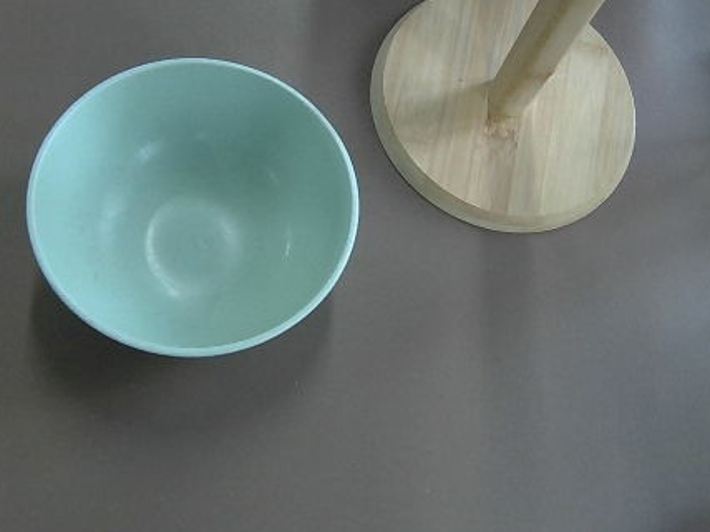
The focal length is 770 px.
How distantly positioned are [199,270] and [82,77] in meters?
0.123

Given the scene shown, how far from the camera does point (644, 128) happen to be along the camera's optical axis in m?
0.431

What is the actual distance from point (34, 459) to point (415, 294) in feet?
0.610

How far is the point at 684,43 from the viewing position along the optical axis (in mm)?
456

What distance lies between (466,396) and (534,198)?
10.9cm

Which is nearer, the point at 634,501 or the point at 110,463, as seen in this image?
the point at 110,463

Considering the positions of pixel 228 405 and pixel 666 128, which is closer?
pixel 228 405

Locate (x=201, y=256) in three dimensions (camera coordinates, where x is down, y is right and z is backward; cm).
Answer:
(-0.5, -7.2, -36.0)

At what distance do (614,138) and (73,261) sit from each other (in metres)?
0.282

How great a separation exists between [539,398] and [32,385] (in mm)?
233

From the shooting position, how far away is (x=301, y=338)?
1.196ft

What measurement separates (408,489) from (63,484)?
0.149 meters

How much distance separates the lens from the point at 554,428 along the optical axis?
368 millimetres

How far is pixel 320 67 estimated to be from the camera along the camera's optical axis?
413 mm

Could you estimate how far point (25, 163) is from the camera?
1.219ft

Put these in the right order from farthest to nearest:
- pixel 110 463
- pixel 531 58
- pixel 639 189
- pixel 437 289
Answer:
1. pixel 639 189
2. pixel 437 289
3. pixel 531 58
4. pixel 110 463

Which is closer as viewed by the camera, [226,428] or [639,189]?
[226,428]

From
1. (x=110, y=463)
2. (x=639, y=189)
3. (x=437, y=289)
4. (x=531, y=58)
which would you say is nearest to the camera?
(x=110, y=463)

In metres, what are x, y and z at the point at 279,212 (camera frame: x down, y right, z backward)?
(-0.025, -0.036, -0.362)

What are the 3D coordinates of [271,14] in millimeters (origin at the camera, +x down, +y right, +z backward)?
(-138, -46, -419)

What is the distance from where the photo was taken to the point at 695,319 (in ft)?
1.305

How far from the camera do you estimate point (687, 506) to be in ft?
1.199

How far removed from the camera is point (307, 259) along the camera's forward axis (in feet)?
1.122
